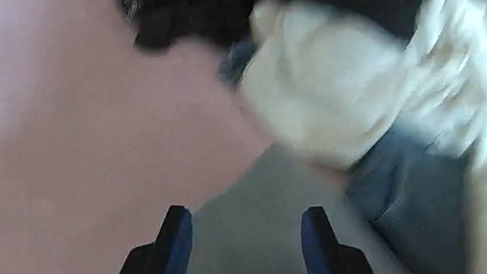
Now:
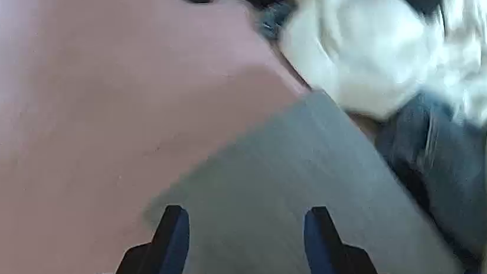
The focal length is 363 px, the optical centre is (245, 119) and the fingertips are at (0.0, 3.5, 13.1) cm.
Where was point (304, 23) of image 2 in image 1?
[266, 64]
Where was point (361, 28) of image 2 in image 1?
[327, 64]
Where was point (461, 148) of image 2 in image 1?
[439, 182]
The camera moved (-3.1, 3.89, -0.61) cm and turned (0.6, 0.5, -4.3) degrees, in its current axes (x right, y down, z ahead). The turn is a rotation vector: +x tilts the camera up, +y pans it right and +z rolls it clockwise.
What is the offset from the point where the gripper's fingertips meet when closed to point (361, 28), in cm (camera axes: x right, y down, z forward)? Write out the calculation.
In image 1: (327, 64)
Lens distortion: too large to triangulate
Estimated depth ≈ 27.1 cm
Right of the camera ≈ 9.2 cm
Down from the camera ≈ -7.2 cm
Offset = (right, down, depth) − fingertips = (9.2, -7.2, 27.1) − (0.0, 3.5, 13.1) = (9.2, -10.7, 14.0) cm
Between the fingers? no
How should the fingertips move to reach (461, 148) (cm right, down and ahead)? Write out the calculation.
In image 1: (439, 182)
Lens distortion: too large to triangulate
Estimated depth ≈ 26.1 cm
Right of the camera ≈ 17.9 cm
Down from the camera ≈ 2.4 cm
Offset = (right, down, depth) − fingertips = (17.9, 2.4, 26.1) − (0.0, 3.5, 13.1) = (17.9, -1.1, 13.0) cm
Between the fingers? no
